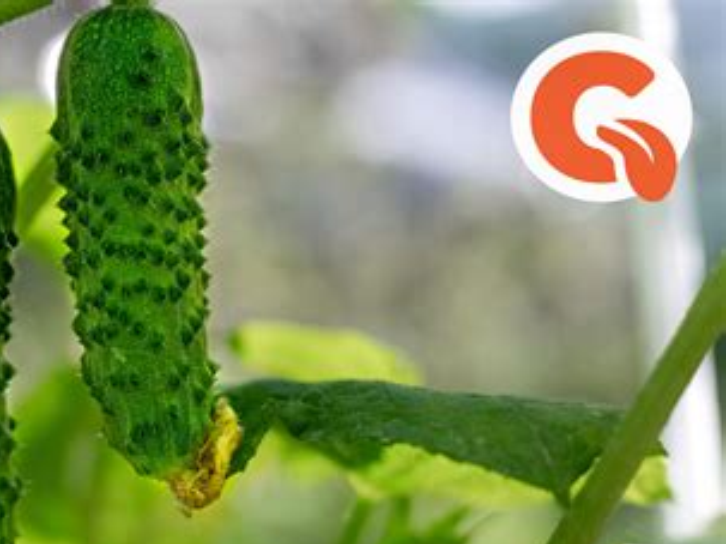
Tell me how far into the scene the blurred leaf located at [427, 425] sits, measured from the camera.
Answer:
about 66.4 centimetres
